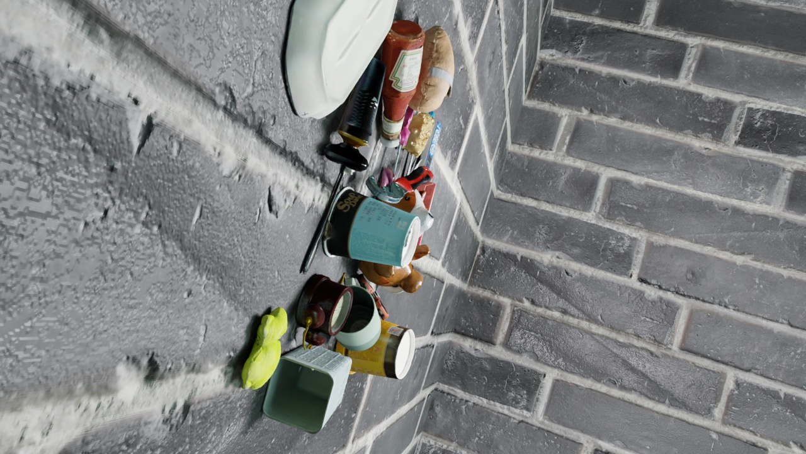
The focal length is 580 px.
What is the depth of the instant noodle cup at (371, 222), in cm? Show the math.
Endpoints: (329, 217), (417, 245)
True size ~ 13.9 cm
Size in the image = sqrt((417 - 329)**2 + (245 - 217)**2) = 92 px
Depth = focal length * true size / size in the image = 580 * 13.9 / 92 = 87.6 cm
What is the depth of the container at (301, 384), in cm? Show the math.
Endpoints: (321, 346), (291, 426)
True size ~ 12.4 cm
Size in the image = sqrt((321 - 291)**2 + (426 - 346)**2) = 85 px
Depth = focal length * true size / size in the image = 580 * 12.4 / 85 = 84.6 cm
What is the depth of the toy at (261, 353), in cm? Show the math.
Endpoints: (282, 307), (251, 389)
True size ~ 10.9 cm
Size in the image = sqrt((282 - 251)**2 + (389 - 307)**2) = 88 px
Depth = focal length * true size / size in the image = 580 * 10.9 / 88 = 71.8 cm
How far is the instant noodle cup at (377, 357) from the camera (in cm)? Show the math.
Endpoints: (335, 349), (415, 349)
True size ~ 14.9 cm
Size in the image = 415 - 335 = 80 px
Depth = focal length * true size / size in the image = 580 * 14.9 / 80 = 108.0 cm
